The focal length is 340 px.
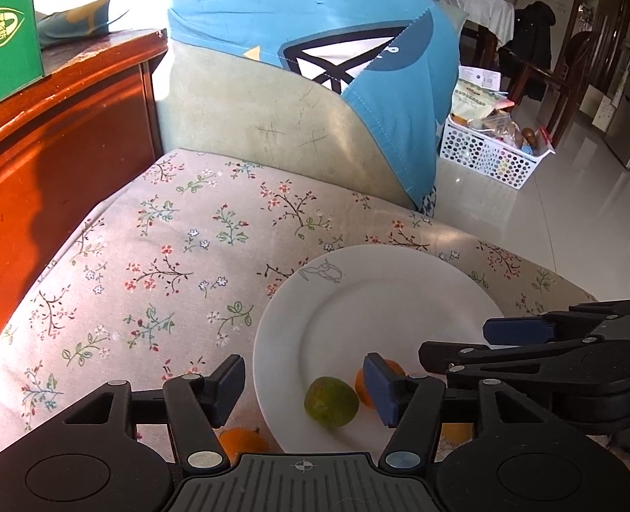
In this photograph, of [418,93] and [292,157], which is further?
[292,157]

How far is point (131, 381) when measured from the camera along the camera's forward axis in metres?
0.20

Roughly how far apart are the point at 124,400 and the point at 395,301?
216mm

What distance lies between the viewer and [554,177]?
4.191 ft

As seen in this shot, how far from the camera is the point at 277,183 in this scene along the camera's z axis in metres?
0.34

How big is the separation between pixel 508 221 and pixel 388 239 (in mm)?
876

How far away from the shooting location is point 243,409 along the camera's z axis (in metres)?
0.20

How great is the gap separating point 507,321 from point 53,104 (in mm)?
370

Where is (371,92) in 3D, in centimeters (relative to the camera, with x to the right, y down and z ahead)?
(5.0, -14.4, 26.8)

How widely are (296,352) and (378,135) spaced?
0.20 metres

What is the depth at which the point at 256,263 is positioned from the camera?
27.6 centimetres

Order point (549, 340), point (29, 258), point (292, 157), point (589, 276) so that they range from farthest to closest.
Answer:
point (589, 276) → point (292, 157) → point (29, 258) → point (549, 340)

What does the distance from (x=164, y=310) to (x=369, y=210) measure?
0.21 meters

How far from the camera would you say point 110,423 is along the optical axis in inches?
2.48

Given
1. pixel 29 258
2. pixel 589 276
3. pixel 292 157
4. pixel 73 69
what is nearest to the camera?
pixel 73 69

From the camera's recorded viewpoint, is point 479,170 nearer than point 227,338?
No

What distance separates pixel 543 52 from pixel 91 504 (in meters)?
2.68

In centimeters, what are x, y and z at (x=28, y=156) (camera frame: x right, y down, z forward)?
(-23.8, -8.9, 19.8)

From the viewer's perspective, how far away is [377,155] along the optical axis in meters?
0.31

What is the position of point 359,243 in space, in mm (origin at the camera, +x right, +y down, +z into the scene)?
(40, -12, 301)

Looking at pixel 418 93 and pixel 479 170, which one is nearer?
pixel 418 93

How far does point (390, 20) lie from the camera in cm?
22.2

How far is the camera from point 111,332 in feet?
0.72
